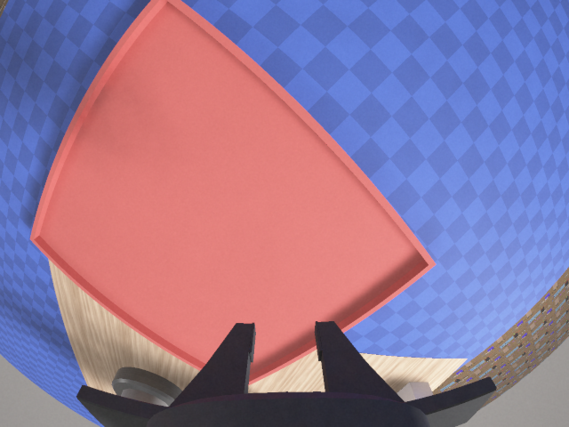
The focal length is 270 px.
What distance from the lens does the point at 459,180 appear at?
150mm

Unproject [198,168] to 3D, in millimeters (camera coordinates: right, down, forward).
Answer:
(-47, -25, 142)

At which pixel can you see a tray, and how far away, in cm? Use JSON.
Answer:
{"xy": [215, 202], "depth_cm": 15.1}

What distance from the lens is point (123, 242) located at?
161mm

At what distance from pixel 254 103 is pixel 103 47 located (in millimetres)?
102

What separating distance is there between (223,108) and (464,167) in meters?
0.150

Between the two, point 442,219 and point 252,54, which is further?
point 442,219

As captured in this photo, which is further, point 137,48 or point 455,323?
point 455,323

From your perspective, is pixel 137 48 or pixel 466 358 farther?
pixel 466 358

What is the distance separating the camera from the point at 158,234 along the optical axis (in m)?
0.159

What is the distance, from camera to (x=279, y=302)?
0.181 metres

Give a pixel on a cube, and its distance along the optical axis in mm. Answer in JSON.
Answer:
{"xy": [415, 390], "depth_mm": 233}

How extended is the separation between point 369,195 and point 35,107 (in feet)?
0.769

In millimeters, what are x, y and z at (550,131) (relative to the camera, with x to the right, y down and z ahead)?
(209, -65, 132)

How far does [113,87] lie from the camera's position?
0.396 ft

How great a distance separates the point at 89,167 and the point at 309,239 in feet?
0.484

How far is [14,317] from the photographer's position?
0.214m

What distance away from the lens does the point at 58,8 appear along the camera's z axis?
0.096m

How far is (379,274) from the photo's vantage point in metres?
0.173
